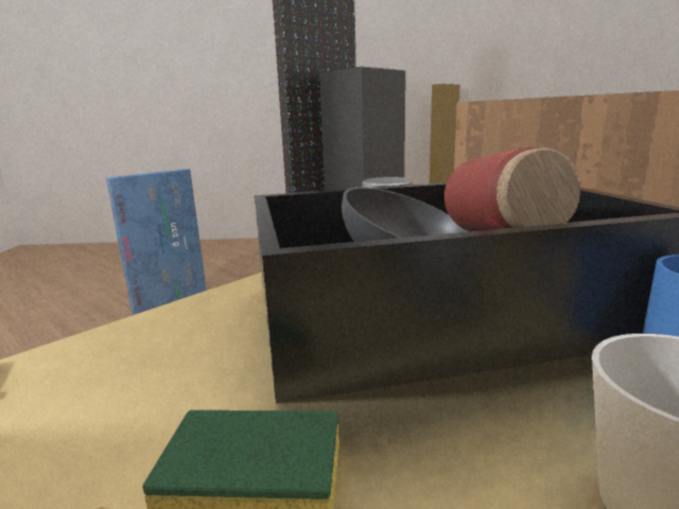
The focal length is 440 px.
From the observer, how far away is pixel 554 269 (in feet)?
1.165

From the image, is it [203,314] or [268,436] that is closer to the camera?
[268,436]

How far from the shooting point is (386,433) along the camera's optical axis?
11.92 inches

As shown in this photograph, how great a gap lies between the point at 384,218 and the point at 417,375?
0.740 ft

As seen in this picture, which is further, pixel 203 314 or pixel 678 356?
pixel 203 314

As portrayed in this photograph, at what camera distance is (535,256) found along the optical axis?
34.8 cm

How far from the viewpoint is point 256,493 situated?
0.749ft

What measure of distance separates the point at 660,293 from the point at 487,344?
0.136m

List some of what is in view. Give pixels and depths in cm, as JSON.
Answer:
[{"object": "jar", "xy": [512, 190], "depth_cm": 37.6}, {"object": "sponge", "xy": [247, 461], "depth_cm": 24.7}]

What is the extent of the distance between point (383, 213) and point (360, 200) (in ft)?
0.127

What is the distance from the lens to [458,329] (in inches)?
13.89

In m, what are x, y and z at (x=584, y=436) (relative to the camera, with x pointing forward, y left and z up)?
(0.293, -0.164, -0.122)

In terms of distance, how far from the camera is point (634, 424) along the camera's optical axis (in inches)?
7.97

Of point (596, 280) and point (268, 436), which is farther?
point (596, 280)

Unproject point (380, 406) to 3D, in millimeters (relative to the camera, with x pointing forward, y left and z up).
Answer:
(331, -31, -115)

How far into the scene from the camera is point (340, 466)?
276 mm

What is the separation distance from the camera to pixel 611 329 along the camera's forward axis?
0.386 m

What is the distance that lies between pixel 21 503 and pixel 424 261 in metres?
0.296
